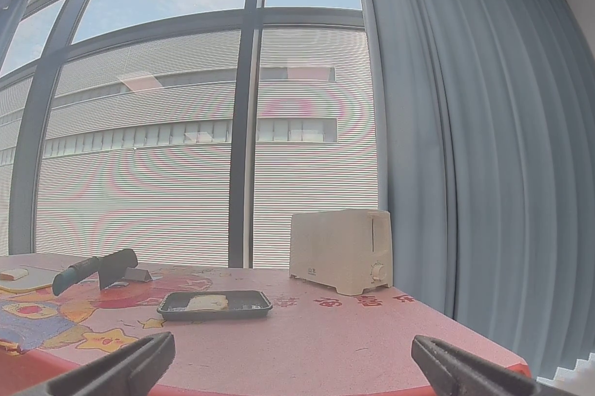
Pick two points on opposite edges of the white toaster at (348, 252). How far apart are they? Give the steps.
Physical span ≈ 23.7 cm
Endpoints: (289, 252), (392, 252)
Span in the image = 392 - 289 = 103 px
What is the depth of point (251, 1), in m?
1.091
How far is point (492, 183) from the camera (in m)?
0.901
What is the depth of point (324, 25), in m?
1.132
